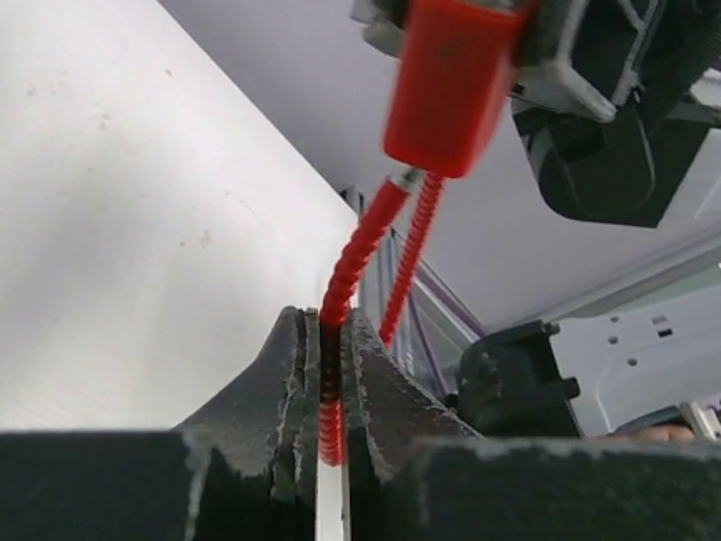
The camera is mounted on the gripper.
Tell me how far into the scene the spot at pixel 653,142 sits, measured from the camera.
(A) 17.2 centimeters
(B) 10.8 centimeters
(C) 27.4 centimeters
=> (C) 27.4 centimeters
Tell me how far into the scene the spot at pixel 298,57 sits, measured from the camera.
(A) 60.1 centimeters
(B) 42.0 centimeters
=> (A) 60.1 centimeters
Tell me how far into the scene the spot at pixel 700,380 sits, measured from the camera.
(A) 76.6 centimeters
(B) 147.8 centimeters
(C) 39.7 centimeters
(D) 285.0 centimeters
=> (C) 39.7 centimeters
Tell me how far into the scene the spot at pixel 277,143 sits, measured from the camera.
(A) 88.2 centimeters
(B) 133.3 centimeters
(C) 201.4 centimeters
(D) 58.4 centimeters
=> (D) 58.4 centimeters
